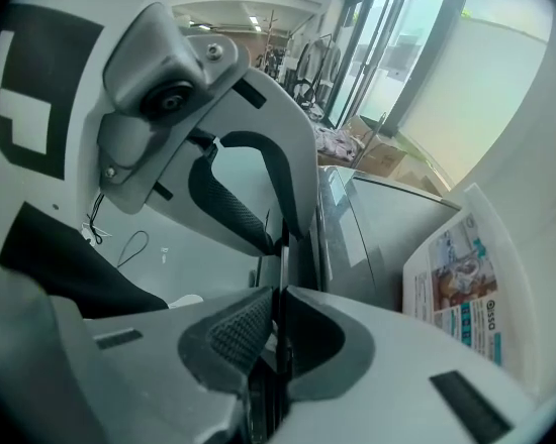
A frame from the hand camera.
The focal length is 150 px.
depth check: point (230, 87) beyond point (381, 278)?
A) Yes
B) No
B
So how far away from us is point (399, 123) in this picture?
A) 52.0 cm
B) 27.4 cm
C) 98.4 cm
C
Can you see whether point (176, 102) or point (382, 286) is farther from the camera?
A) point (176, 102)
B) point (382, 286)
B
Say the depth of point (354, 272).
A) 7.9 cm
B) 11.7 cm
B
